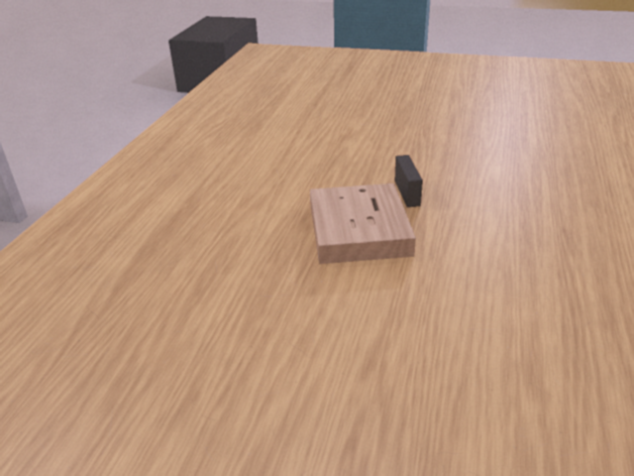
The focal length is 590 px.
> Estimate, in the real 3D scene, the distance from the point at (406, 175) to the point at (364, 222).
~9 centimeters
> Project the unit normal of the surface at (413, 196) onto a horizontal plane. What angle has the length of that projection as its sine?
~90°
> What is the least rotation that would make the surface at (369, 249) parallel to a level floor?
~90°
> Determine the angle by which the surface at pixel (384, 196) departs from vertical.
~90°
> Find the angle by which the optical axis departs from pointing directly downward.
~55°
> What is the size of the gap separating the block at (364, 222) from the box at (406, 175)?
~1 centimeter
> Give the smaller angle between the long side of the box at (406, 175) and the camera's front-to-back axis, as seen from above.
~5°
